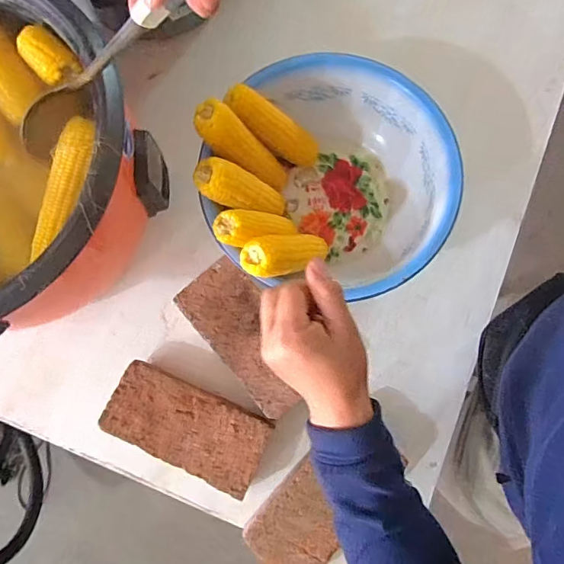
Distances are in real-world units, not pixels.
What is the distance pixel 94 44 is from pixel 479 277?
600mm

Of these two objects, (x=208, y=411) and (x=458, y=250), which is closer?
(x=208, y=411)

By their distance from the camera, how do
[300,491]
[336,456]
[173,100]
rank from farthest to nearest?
[173,100] → [300,491] → [336,456]

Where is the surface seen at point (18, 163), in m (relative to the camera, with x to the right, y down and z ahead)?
(-0.307, -0.138, 0.522)

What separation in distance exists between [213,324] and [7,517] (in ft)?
3.888

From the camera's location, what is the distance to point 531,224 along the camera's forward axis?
1.577 meters

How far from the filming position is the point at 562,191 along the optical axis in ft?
5.311

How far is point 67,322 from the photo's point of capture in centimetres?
66.0

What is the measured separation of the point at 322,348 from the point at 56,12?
46.8 centimetres

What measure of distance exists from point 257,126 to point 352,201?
0.191m

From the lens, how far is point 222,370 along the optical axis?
661 millimetres

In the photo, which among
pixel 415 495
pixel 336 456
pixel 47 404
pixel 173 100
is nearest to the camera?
pixel 336 456

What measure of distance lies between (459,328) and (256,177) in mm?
375

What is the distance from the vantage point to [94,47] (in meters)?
0.487

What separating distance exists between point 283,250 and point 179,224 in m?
0.220

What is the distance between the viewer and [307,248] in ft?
1.968

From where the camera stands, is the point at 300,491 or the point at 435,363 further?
the point at 435,363

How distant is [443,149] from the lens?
620 millimetres

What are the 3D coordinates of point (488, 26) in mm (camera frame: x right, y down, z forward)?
(360, -446, 782)

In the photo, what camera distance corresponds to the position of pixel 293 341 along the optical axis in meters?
0.347

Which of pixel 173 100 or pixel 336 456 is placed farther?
pixel 173 100

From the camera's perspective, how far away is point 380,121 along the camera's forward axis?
685mm

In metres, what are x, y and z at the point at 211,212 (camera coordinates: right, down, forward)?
(-0.091, -0.090, 0.580)
